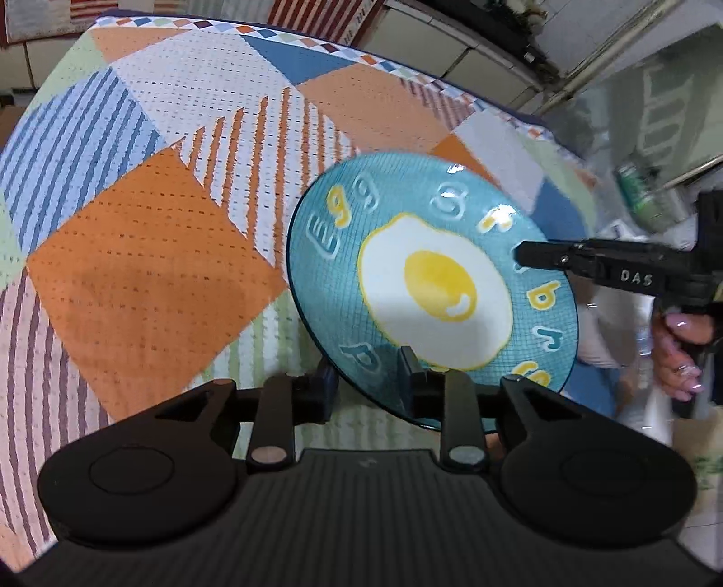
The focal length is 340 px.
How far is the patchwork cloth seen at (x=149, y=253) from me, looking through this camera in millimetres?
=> 159 millimetres.
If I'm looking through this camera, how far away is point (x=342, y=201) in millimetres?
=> 184 millimetres.
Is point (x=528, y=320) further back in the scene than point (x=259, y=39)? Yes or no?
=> No.
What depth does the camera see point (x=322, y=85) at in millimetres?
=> 263 millimetres.
